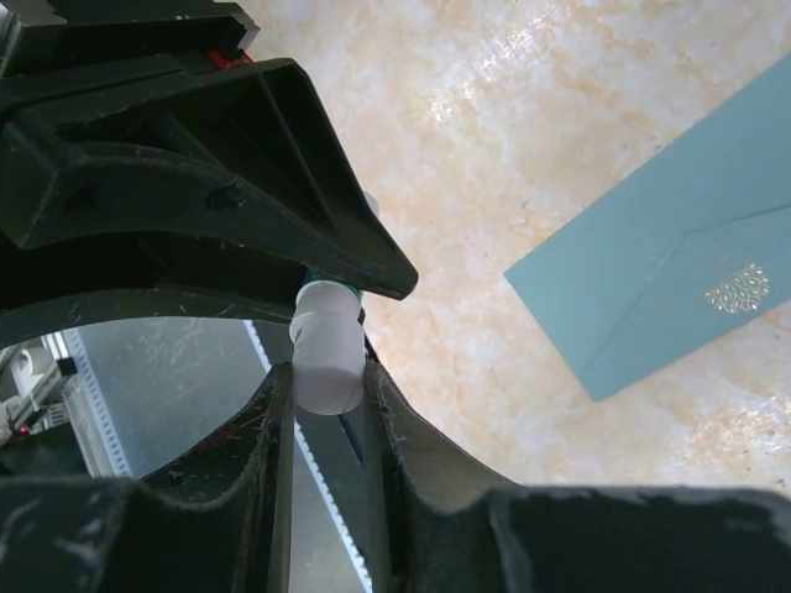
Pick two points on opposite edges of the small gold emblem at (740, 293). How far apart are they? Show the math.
Actual size ≈ 2.3 cm
Edge pixels: (730, 276), (750, 310)
Apparent size = √((750 − 730)² + (310 − 276)²) = 39 px
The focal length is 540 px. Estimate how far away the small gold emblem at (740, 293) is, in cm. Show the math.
Distance from the camera = focal length × actual size / apparent size = 540 × 2.3 / 39 = 31.8 cm
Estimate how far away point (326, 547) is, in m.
0.52
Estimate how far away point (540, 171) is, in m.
0.37
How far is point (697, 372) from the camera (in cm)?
32.9
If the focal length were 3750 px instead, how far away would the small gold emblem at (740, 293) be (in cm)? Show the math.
Distance from the camera = focal length × actual size / apparent size = 3750 × 2.3 / 39 = 221.2 cm
